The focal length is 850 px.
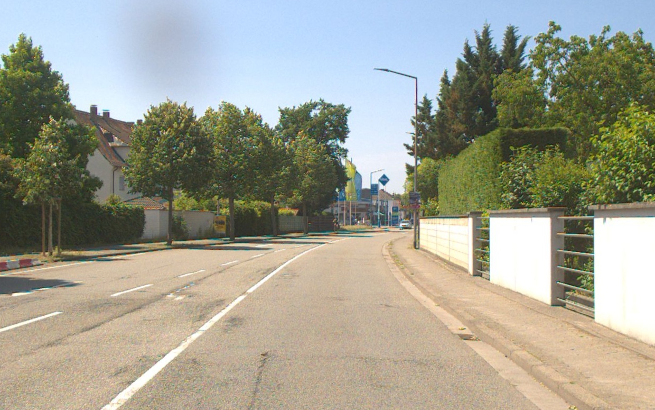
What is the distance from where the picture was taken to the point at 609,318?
37.9ft

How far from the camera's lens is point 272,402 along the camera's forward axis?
7091mm

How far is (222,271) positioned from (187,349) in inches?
592

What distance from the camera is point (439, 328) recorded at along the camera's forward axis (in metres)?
12.1

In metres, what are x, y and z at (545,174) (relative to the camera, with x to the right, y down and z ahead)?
(4.07, -0.54, 15.93)

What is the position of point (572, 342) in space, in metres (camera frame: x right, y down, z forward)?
(2.98, 1.59, 10.39)

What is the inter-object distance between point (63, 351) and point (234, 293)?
778cm

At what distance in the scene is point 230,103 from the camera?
185 ft

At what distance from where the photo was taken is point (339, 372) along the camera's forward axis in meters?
8.61

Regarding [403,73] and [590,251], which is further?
[403,73]

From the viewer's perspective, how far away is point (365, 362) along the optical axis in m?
9.28

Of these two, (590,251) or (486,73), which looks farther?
(486,73)

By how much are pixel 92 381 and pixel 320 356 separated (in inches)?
103

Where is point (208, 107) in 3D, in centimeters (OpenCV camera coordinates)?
(-788, -617, 5661)

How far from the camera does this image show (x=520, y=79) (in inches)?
2171

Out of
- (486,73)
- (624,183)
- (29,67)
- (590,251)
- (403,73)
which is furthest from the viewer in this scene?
(486,73)

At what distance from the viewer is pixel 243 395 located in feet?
24.6

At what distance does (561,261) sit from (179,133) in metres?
29.9

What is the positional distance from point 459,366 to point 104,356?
3904 mm

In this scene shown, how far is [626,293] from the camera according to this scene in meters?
10.9

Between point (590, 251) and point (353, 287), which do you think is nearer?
point (590, 251)

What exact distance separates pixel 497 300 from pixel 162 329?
6502mm

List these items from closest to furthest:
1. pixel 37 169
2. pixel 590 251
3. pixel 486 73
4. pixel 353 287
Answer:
1. pixel 590 251
2. pixel 353 287
3. pixel 37 169
4. pixel 486 73
